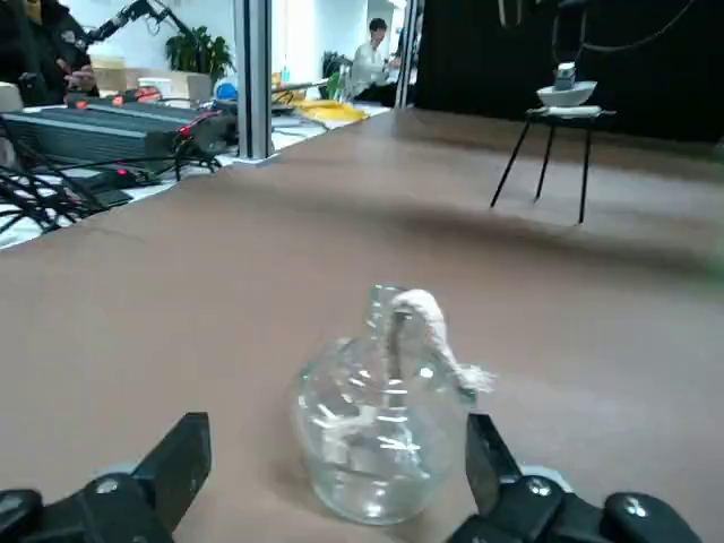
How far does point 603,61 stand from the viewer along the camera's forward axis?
1478 millimetres

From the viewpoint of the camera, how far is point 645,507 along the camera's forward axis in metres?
0.087

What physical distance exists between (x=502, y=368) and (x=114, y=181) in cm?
51.2

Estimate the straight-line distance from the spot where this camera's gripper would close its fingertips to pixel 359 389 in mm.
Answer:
23

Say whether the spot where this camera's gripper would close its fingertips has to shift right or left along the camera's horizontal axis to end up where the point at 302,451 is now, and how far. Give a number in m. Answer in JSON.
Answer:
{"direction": "left", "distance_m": 0.021}

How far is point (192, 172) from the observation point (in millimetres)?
622

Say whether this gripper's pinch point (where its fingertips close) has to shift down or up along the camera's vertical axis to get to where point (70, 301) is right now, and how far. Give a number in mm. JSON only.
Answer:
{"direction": "up", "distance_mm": 34}

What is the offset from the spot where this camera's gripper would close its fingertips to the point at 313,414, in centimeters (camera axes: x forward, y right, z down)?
(2.8, -1.3, 0.7)

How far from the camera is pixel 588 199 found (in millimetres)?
683

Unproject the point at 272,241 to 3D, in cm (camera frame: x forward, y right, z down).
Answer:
(42.5, -8.9, -3.5)

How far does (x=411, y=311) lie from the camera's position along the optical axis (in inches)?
6.13

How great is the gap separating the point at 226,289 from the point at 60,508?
24.6 cm

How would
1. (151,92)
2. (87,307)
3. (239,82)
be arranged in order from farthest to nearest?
(151,92) → (239,82) → (87,307)

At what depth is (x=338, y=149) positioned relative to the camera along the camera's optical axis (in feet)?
2.806

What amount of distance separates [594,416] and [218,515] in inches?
7.86

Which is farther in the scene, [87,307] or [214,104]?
[214,104]

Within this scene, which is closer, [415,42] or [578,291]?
[578,291]

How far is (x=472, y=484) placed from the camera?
12.8cm

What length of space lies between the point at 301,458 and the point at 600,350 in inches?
8.71

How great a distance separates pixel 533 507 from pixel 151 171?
625 mm

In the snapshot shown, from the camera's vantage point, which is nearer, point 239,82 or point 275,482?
point 275,482

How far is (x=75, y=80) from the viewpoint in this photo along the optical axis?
1.190m

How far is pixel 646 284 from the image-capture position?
0.409m

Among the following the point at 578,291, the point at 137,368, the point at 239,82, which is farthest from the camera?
the point at 239,82

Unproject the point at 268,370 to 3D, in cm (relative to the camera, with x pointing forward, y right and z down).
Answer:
(25.6, -5.6, 5.4)

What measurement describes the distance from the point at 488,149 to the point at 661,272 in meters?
0.643

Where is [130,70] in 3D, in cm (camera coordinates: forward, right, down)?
(117.9, -63.3, -56.2)
